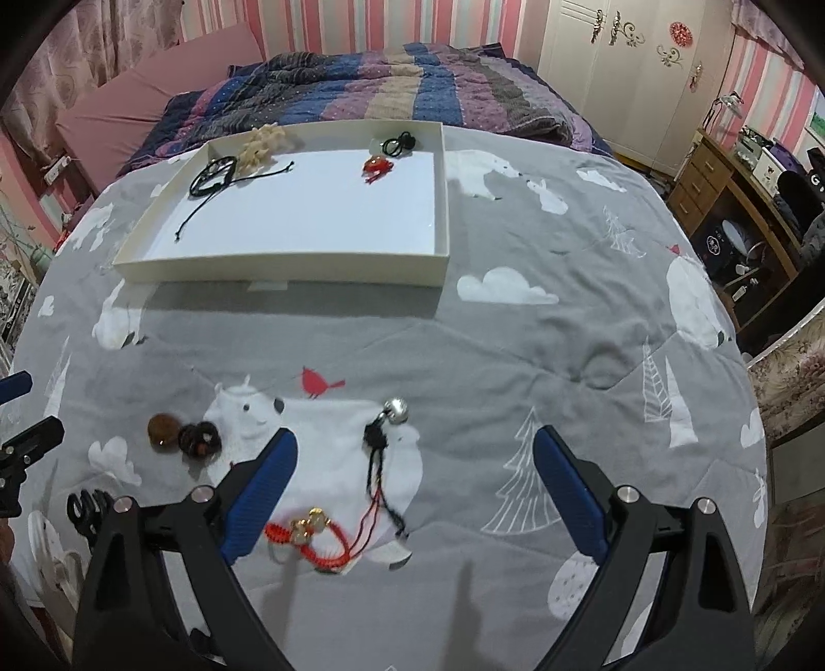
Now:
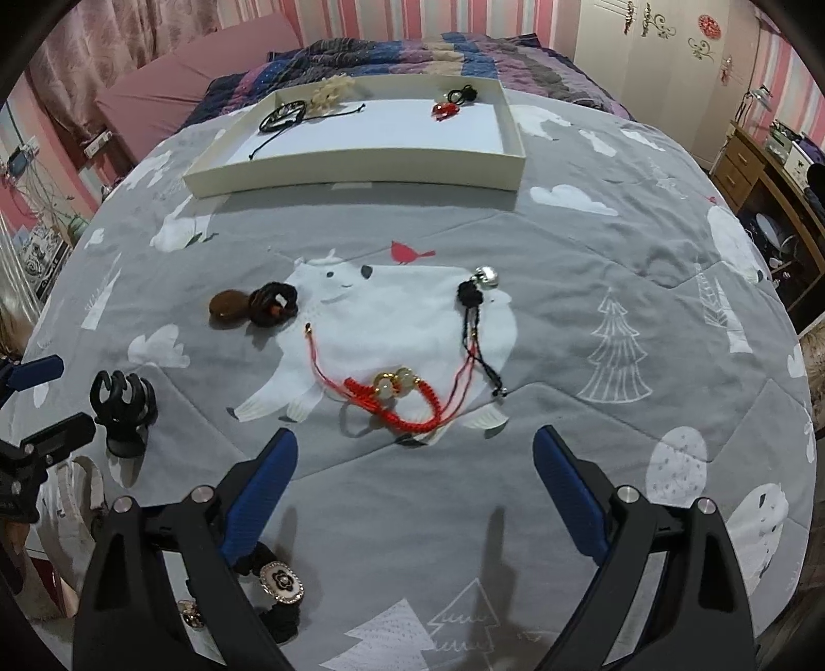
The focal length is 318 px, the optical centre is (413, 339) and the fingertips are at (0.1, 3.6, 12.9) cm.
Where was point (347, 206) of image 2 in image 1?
[264, 317]
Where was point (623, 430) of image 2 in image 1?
[527, 555]
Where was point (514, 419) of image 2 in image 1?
[417, 553]
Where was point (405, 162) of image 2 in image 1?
[317, 266]
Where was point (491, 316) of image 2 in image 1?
[397, 457]
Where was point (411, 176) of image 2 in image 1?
[327, 277]
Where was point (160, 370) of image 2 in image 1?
[118, 482]
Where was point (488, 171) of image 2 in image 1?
[406, 271]
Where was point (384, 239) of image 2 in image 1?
[296, 364]
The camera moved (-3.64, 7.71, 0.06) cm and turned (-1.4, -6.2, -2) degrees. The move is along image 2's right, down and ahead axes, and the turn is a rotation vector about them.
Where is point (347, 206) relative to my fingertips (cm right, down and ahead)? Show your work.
In image 1: (264, 317)
Lens distortion: too large to triangulate
Depth by eye ~ 22.7 cm
Right of the camera ~ -5.0 cm
Down from the camera ~ -10.2 cm
From the fingertips = (right, down, depth) - fingertips = (-5.0, -10.2, 22.7) - (0.1, 3.6, 12.9) = (-5.1, -13.8, 9.8) cm
Between the fingers? no
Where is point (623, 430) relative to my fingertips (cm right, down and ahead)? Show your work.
In image 1: (527, 555)
Lens distortion: too large to triangulate
Depth by eye ~ 14.1 cm
Right of the camera ~ 11.5 cm
Down from the camera ~ 5.0 cm
From the fingertips = (right, down, depth) - fingertips = (11.5, 5.0, 14.1) - (0.1, 3.6, 12.9) = (11.4, 1.4, 1.2) cm
Between the fingers? no
